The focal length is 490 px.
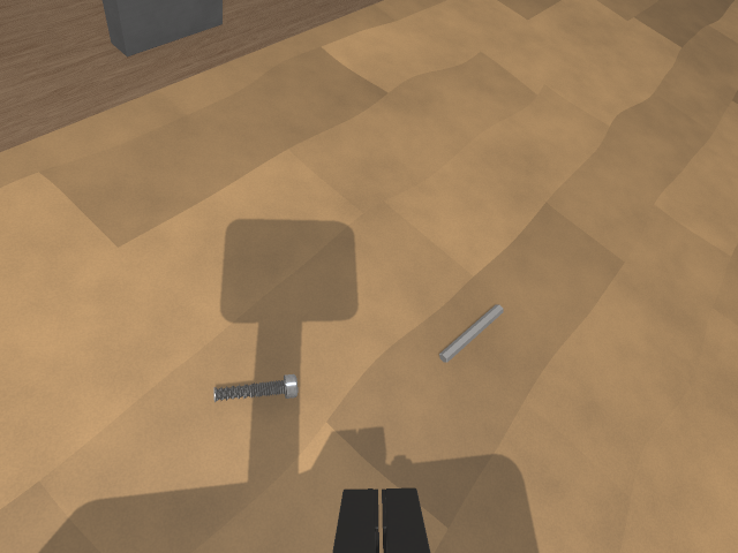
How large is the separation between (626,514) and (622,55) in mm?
386

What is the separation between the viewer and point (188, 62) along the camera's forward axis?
149.1 cm

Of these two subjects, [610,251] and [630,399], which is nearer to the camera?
[630,399]

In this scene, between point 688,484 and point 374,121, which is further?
point 374,121

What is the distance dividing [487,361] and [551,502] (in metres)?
0.064

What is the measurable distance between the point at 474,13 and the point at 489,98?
0.366 ft

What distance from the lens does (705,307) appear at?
28.6 cm

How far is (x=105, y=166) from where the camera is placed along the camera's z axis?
241 millimetres

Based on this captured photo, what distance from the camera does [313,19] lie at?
1.771 meters

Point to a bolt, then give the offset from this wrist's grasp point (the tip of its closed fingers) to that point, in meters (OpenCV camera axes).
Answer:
(260, 389), offset (-0.046, -0.019, 0.056)

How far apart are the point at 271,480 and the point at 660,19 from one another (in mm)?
562

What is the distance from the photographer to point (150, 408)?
0.186m

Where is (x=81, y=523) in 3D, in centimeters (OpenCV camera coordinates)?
(-9.5, 8.1, 16.2)

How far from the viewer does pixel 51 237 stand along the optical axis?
0.214m

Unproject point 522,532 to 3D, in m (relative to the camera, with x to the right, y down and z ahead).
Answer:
(0.060, 0.101, 0.194)

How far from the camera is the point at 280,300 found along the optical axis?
0.734 ft

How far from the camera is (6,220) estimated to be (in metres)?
0.213

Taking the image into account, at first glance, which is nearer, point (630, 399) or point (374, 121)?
point (630, 399)
